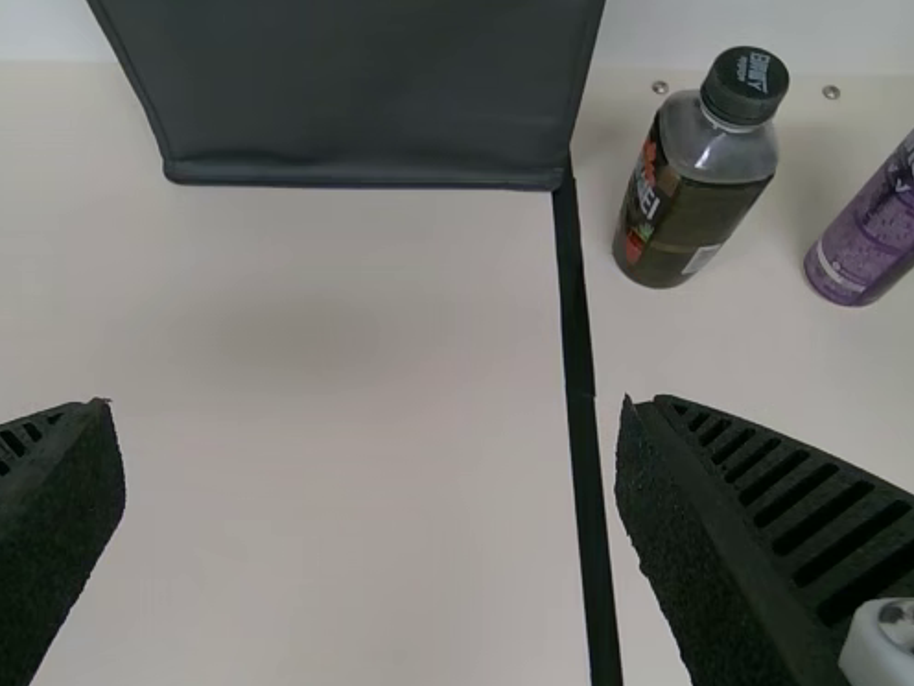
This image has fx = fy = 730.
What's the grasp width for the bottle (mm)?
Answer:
74 millimeters
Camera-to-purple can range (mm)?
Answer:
416 millimeters
